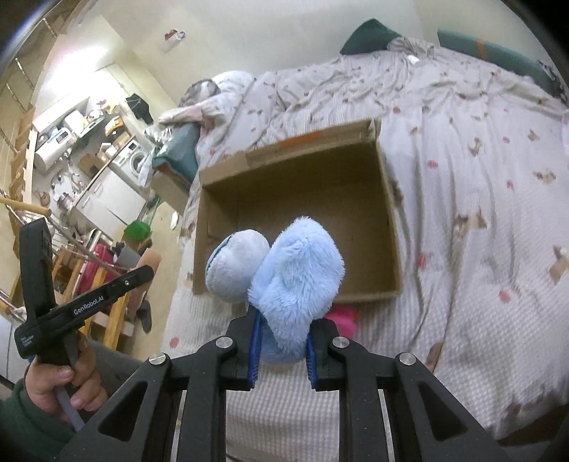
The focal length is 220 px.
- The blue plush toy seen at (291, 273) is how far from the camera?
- 103 mm
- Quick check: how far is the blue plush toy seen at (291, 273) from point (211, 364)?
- 55 mm
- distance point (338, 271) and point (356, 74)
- 1237 mm
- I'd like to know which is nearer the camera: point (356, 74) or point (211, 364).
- point (211, 364)
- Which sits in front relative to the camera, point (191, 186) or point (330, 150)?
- point (330, 150)
